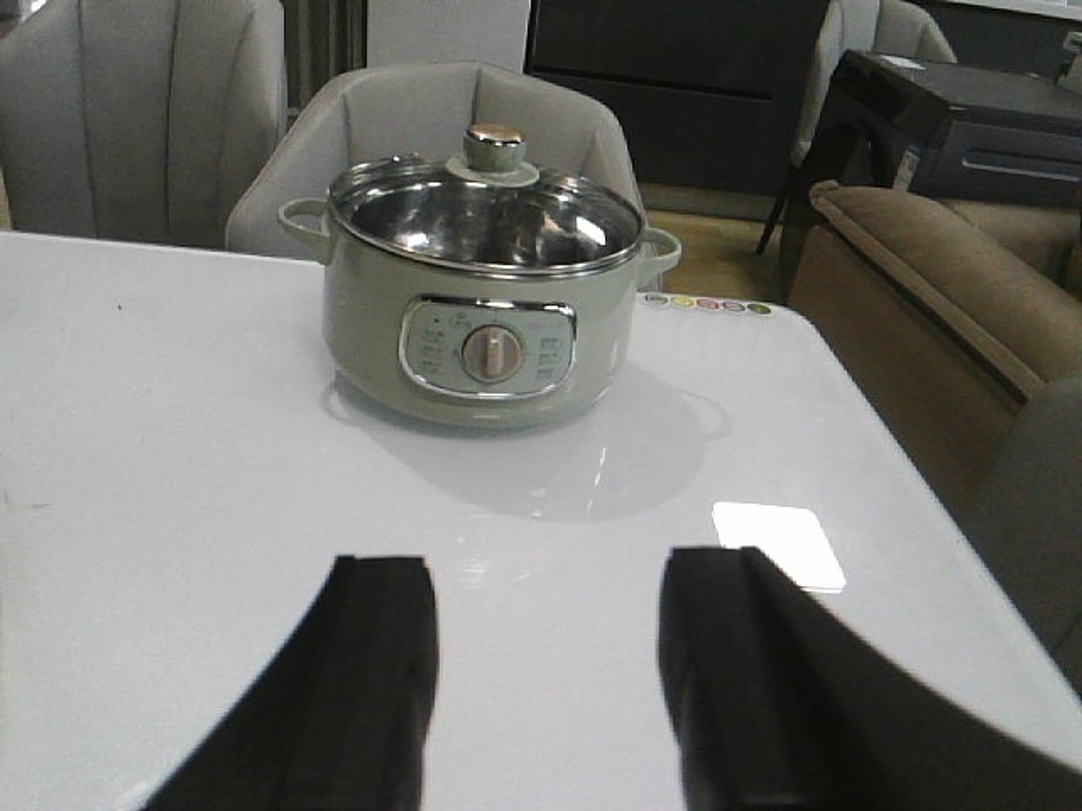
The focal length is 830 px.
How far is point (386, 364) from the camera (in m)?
0.58
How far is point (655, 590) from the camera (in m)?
0.51
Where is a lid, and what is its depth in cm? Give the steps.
Pixel: (482, 212)
Edge pixels: (343, 174), (641, 229)
Size in the image = sqrt((641 - 343)^2 + (229 - 174)^2) = 303 px
True size ≈ 22.9 cm
Distance from the camera = focal length * true size / size in the image = 830 * 22.9 / 303 = 62.7 cm
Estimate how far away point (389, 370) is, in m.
0.58
